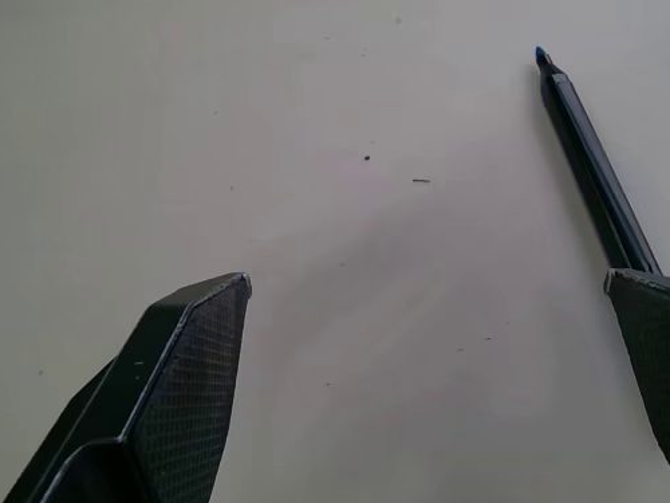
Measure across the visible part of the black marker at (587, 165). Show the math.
Actual span ≈ 1.0 cm
Edge pixels: (574, 171), (605, 157)
Span in the image = √((605 - 574)² + (171 - 157)²) = 34 px
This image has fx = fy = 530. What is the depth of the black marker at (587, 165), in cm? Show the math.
Distance = focal length × actual span / span in the image = 530 × 1.0 / 34 = 15.6 cm
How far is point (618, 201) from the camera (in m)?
0.156
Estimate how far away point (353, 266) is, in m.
0.162
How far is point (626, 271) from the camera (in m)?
0.098
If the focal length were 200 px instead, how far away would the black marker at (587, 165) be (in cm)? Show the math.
Distance = focal length × actual span / span in the image = 200 × 1.0 / 34 = 5.9 cm
